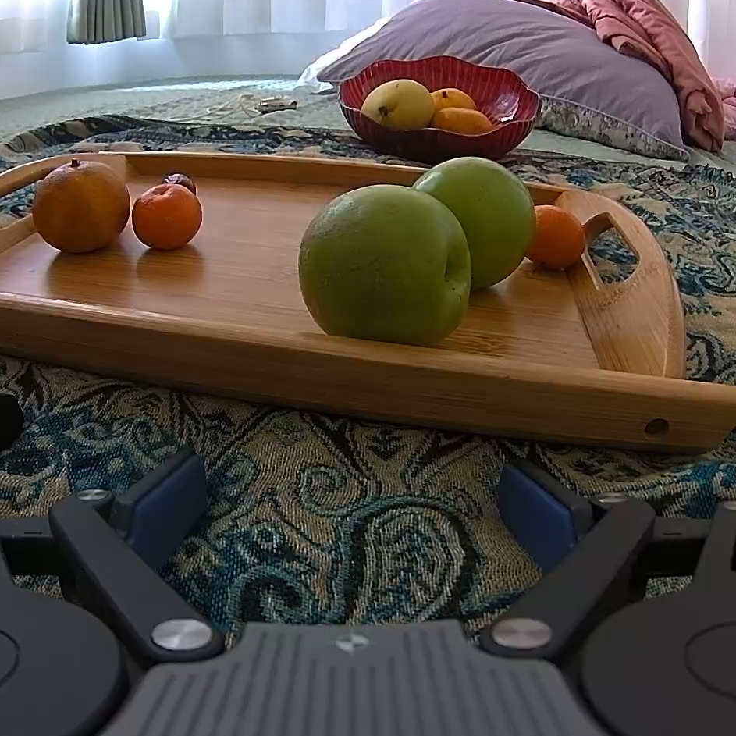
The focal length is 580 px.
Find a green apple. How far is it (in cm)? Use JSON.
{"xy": [385, 254], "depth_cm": 17.4}
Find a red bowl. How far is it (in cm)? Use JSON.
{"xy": [498, 92], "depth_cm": 62.0}
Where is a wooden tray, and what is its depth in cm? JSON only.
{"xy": [537, 384], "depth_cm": 16.2}
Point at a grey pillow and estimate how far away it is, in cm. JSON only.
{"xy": [602, 95], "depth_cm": 81.8}
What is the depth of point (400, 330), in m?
0.178
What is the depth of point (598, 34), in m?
0.911
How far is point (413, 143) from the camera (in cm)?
54.0
